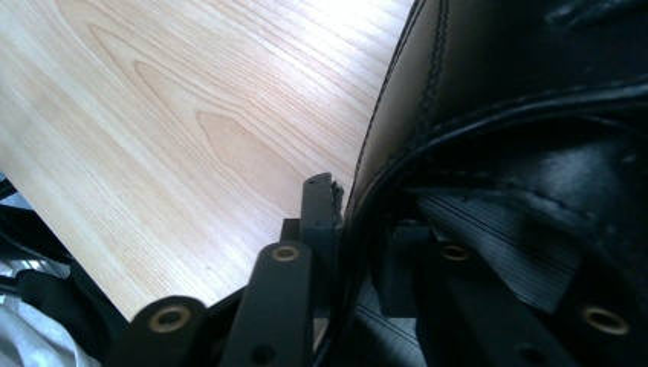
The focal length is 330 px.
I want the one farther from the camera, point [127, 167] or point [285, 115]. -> point [127, 167]
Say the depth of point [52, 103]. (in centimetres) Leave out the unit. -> 22.5
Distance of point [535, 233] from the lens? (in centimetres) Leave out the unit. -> 13.3
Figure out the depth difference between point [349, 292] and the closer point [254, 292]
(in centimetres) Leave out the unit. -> 2.4
